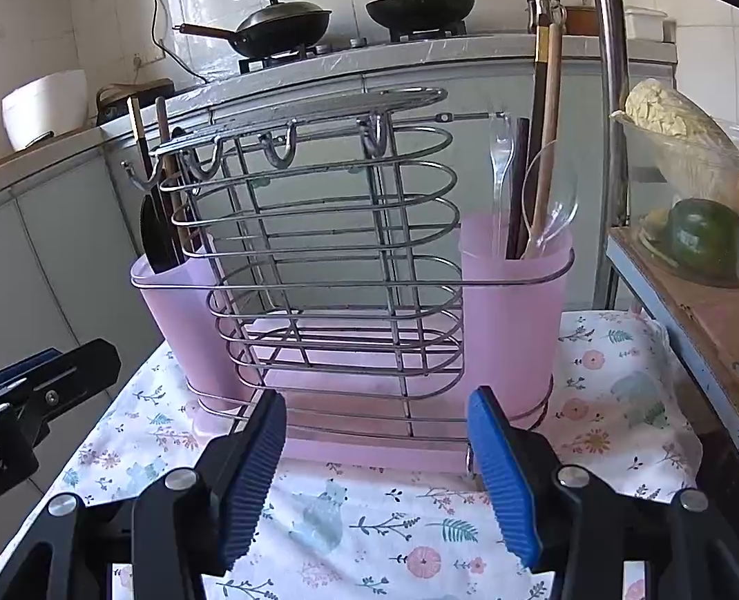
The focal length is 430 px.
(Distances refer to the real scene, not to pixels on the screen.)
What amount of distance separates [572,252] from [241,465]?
17.3 cm

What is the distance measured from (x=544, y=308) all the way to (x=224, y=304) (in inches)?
7.81

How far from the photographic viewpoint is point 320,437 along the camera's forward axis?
27.9 cm

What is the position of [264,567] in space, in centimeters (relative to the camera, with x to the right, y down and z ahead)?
(-6.8, 17.1, 22.9)

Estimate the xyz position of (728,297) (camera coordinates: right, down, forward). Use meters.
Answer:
(0.365, -0.001, 0.320)

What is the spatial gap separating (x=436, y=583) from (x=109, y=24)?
2.045m

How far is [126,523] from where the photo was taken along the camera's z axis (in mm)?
66

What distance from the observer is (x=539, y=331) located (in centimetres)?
19.5

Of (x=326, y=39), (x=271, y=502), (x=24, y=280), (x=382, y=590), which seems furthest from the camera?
(x=326, y=39)

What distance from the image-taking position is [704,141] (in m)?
0.339

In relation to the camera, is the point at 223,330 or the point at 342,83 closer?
the point at 223,330

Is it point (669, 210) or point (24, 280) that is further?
point (24, 280)

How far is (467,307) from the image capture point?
0.682ft

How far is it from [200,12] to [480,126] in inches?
46.86

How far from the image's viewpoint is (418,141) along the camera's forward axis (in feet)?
3.057

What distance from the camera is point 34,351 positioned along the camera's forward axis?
76.0 centimetres

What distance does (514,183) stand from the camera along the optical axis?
0.695ft

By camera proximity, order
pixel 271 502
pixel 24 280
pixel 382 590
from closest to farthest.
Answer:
pixel 382 590, pixel 271 502, pixel 24 280

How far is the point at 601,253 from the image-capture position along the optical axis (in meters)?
0.547

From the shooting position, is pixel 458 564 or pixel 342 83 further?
pixel 342 83

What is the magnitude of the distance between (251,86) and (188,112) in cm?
19.0

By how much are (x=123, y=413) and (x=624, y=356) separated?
0.469 metres

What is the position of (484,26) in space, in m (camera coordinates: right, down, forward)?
(0.389, -0.938, 1.204)
